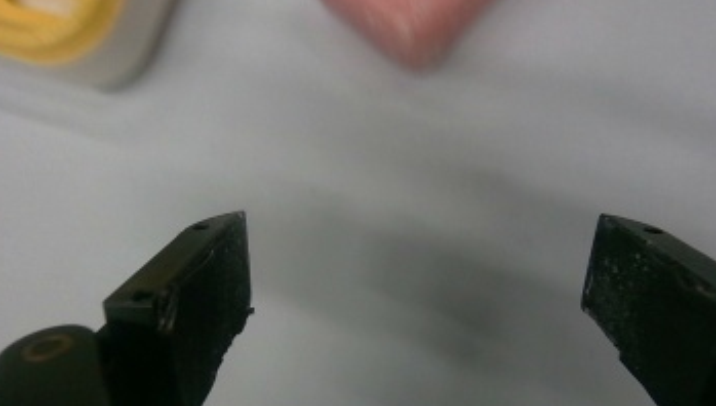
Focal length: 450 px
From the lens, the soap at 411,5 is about 0.14 m away.
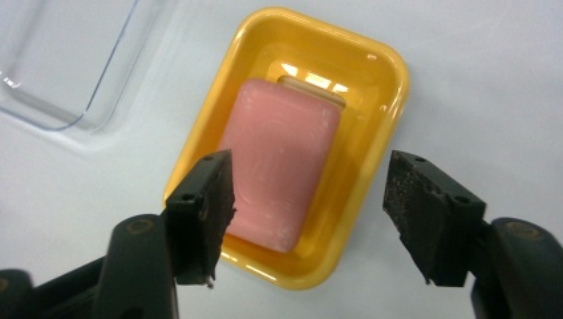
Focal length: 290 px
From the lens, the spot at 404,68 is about 0.14 m away.
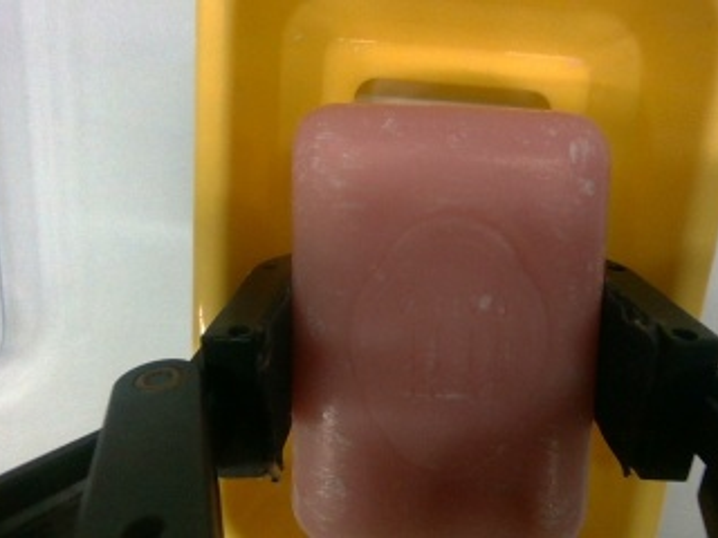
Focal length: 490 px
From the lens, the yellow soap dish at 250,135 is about 0.10 m away.
